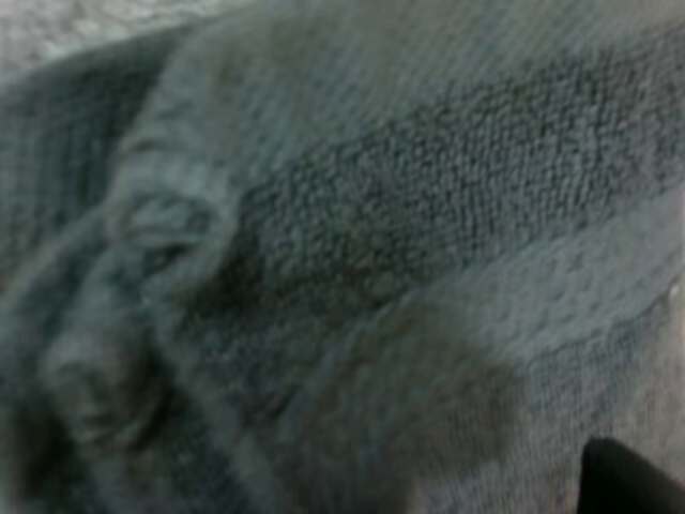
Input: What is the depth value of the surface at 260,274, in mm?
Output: I'd say 98 mm.
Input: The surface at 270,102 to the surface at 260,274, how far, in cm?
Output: The distance is about 2.5 cm.
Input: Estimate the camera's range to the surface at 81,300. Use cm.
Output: 8.6 cm from the camera.
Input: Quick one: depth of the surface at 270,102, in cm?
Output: Around 9.2 cm.
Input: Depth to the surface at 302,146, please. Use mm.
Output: 95 mm or so.
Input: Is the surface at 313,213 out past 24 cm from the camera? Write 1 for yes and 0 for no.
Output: 0
